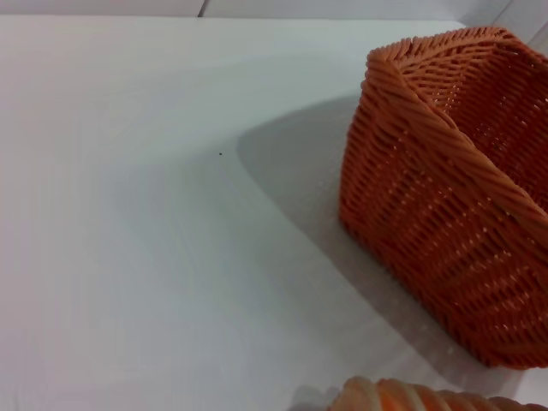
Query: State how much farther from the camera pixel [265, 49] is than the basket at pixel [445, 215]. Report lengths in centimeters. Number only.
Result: 16.9
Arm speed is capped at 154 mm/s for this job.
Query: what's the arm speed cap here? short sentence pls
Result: The arm speed is capped at 154 mm/s.
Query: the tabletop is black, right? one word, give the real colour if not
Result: White
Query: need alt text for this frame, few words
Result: Woven orange basket on a white table
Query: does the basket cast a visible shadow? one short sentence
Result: Yes, there's a soft shadow on the surface to its left.
